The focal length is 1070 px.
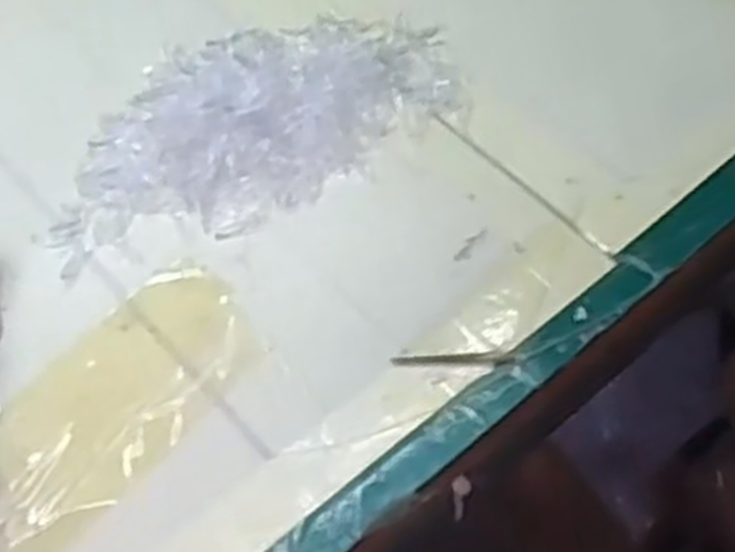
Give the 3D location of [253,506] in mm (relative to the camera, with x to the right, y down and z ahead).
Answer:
(-34, 70, 332)

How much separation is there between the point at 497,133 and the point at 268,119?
0.287ft

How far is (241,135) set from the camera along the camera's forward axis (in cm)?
40.7

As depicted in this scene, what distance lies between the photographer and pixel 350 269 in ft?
1.236

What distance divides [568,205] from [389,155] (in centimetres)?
7.0

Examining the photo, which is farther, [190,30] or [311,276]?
[190,30]

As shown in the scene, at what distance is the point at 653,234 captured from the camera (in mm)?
375

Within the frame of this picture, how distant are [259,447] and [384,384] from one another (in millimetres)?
44

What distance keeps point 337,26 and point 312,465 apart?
194 millimetres

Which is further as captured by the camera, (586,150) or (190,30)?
(190,30)

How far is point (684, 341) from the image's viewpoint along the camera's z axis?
0.833m

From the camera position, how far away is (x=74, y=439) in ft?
1.144

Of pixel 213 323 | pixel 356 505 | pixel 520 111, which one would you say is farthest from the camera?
pixel 520 111

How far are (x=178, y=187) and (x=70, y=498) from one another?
0.390 feet

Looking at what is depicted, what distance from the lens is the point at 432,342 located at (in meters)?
0.358

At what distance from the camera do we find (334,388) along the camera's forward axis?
0.351m

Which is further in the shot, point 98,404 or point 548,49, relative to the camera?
point 548,49

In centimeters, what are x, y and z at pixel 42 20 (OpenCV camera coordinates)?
(-13.4, -10.6, 45.6)

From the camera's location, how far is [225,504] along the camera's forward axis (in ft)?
1.095

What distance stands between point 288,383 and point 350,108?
0.119 meters

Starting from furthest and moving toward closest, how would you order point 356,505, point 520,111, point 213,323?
point 520,111 → point 213,323 → point 356,505

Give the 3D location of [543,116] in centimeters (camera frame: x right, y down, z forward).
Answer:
(6.9, -6.2, 41.2)

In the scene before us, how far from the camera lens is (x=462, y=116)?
1.351ft
